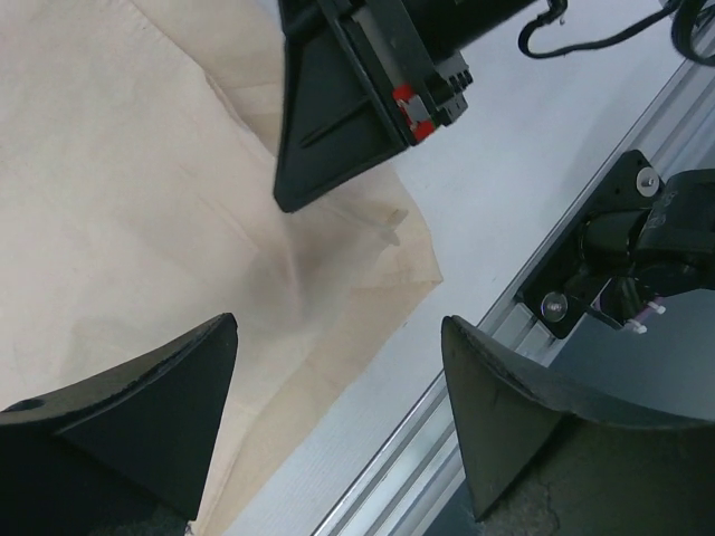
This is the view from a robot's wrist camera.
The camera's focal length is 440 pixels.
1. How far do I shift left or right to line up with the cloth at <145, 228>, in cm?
14.8 cm left
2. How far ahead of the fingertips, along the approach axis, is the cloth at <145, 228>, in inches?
approx. 5.5 in
